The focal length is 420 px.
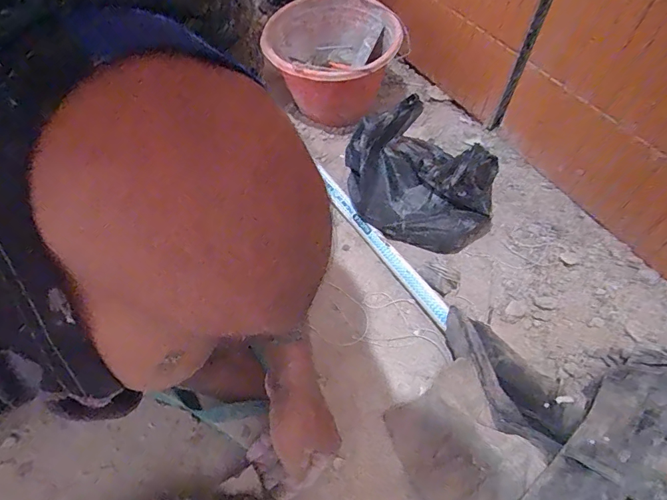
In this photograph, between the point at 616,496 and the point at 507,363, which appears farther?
the point at 507,363

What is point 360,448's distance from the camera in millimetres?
481

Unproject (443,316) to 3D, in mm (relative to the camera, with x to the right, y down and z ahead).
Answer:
(143, 86, 539)

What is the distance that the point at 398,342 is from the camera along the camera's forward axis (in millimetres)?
548

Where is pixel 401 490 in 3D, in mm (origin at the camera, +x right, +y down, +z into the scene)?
(74, 262, 454)

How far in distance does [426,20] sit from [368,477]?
0.86 metres

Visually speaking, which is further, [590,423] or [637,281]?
[637,281]

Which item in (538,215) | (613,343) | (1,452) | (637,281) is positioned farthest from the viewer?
(538,215)

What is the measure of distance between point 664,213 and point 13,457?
0.88 m

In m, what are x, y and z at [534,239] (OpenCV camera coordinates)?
(0.310, -0.017, 0.641)

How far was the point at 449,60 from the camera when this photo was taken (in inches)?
35.80

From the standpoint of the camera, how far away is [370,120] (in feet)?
2.06

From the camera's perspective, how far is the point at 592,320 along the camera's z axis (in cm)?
56.1

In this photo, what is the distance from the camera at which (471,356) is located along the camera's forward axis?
479 millimetres

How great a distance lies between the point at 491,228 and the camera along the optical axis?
637mm

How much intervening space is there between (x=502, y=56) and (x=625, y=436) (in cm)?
68.1

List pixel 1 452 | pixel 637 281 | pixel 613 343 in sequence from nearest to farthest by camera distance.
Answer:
pixel 1 452, pixel 613 343, pixel 637 281

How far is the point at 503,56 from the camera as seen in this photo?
2.615ft

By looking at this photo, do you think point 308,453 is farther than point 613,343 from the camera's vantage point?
No

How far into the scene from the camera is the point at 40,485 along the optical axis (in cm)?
45.9

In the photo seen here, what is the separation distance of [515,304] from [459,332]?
0.420 feet

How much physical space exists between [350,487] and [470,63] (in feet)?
2.71

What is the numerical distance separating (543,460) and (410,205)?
0.36 metres
